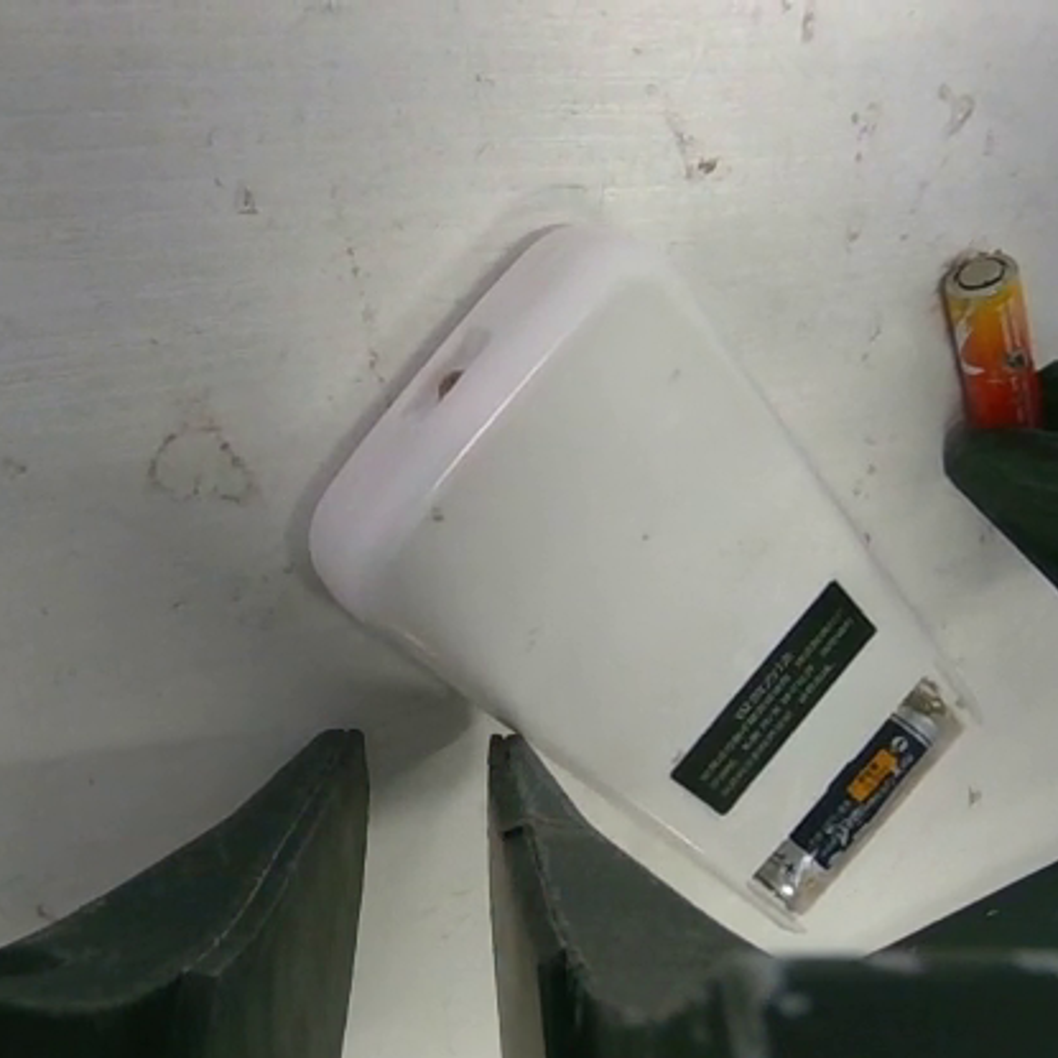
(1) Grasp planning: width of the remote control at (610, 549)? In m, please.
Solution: roughly 0.051 meters
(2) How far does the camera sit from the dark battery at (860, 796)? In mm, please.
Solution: roughly 187 millimeters
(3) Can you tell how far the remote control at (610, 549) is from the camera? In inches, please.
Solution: roughly 5.3 inches
